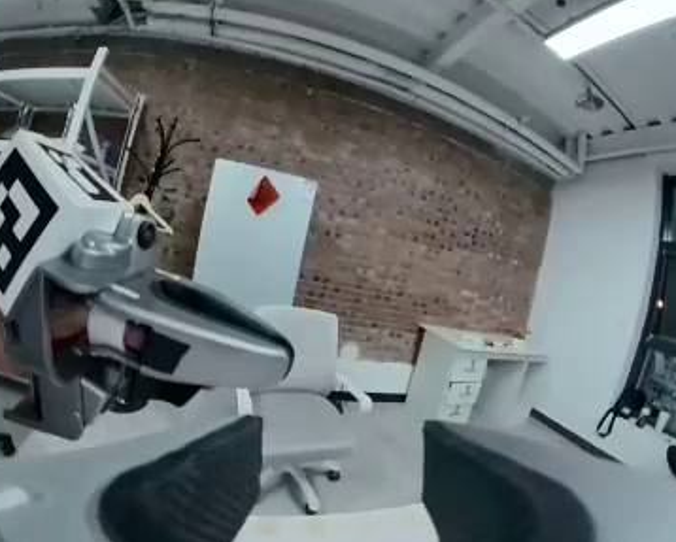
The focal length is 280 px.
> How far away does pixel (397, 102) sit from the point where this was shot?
2148 millimetres.
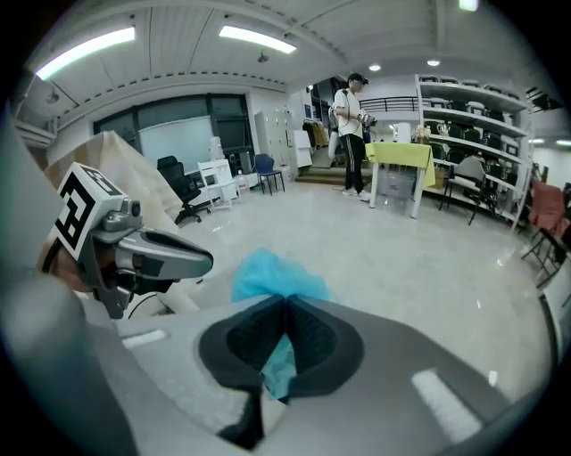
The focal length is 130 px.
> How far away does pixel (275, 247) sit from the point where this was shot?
1094 millimetres.
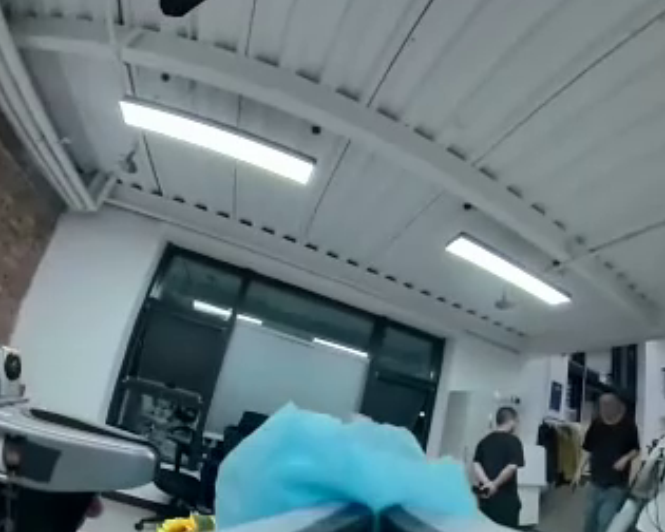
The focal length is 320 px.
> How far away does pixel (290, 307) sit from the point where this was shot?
3794 millimetres.
